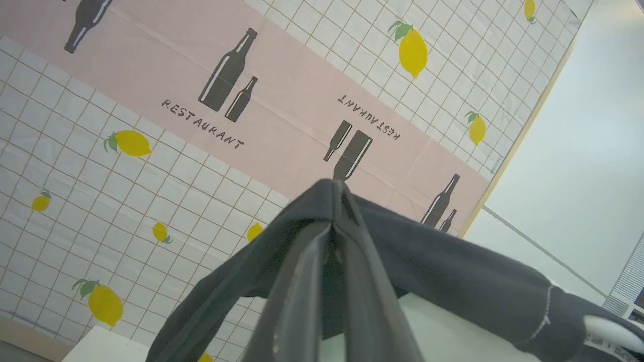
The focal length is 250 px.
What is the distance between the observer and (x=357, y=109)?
22.83 inches

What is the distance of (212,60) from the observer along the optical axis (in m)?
0.522

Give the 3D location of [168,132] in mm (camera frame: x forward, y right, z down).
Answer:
(531, -328, -86)

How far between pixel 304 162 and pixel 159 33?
1.318ft

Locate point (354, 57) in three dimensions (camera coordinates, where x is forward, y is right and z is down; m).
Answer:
(0.567, 0.079, -0.265)

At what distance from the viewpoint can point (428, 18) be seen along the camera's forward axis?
58.8 centimetres

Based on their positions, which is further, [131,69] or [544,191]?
[544,191]

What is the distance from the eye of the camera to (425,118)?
1.995 feet

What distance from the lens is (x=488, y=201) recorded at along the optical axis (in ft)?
2.223

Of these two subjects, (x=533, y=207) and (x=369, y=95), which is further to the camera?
(x=533, y=207)

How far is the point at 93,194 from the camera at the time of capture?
533mm

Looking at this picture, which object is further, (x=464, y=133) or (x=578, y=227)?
(x=578, y=227)

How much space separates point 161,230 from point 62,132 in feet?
0.971

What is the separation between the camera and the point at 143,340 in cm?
57.8

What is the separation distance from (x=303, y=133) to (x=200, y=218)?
30.4cm

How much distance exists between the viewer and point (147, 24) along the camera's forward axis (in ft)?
1.614

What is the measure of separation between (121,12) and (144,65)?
0.110 m

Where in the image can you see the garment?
(452, 272)
